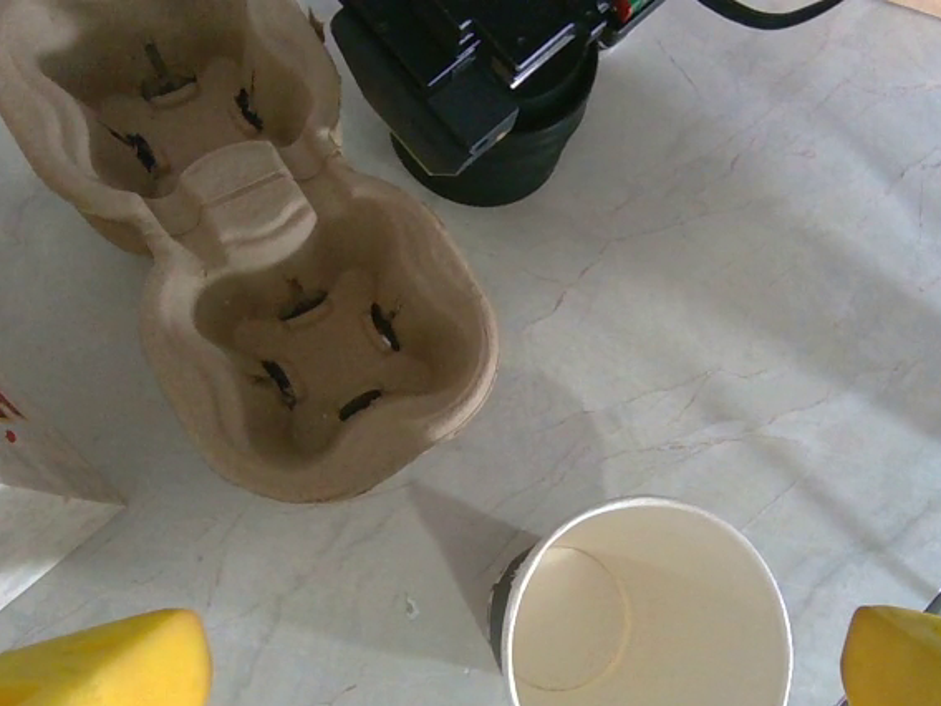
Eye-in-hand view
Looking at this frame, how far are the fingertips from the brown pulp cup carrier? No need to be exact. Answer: ~20 cm
